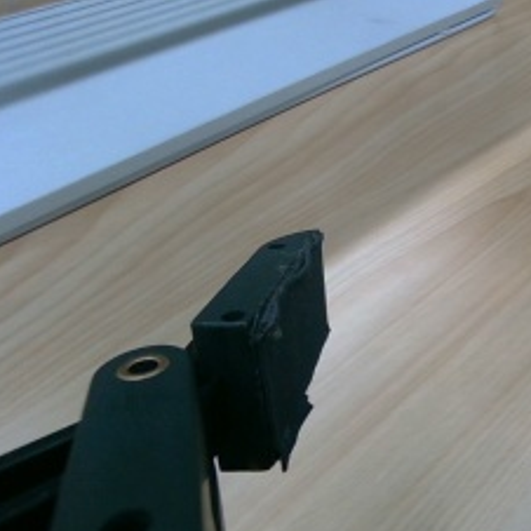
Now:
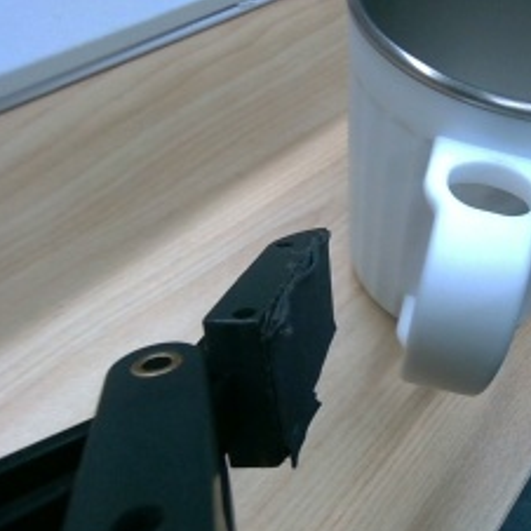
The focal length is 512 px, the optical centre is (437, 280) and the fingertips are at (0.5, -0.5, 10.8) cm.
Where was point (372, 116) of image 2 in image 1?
out of view
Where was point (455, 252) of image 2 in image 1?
out of view
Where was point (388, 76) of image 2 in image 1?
out of view
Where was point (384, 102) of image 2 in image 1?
out of view
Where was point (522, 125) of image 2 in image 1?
out of view
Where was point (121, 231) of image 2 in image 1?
[379, 198]
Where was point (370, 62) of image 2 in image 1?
out of view
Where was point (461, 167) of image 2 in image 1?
out of view
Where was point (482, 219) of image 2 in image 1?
out of view
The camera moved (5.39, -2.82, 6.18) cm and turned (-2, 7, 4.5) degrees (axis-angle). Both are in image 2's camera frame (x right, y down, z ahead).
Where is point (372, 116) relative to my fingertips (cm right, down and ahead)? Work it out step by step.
Same point in image 1: out of view, so can't triangulate
Depth ≈ 12.4 cm
Right of the camera = (x - centre x) × depth / focal length = (372 - 437) × 12.4 / 512 = -1.6 cm
Down from the camera = (y - centre y) × depth / focal length = (116 - 280) × 12.4 / 512 = -4.0 cm
Offset = (right, down, depth) - fingertips = (-1.6, -4.0, 12.4) - (0.5, -0.5, 10.8) = (-2.1, -3.5, 1.6) cm
Would the fingertips close on that exact spot? no
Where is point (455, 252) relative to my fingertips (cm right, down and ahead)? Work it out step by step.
Same point in image 1: out of view, so can't triangulate
Depth ≈ 9.6 cm
Right of the camera = (x - centre x) × depth / focal length = (455 - 437) × 9.6 / 512 = 0.3 cm
Down from the camera = (y - centre y) × depth / focal length = (252 - 280) × 9.6 / 512 = -0.5 cm
Offset = (right, down, depth) - fingertips = (0.3, -0.5, 9.6) - (0.5, -0.5, 10.8) = (-0.2, 0.0, -1.2) cm
Would the fingertips close on that exact spot? yes
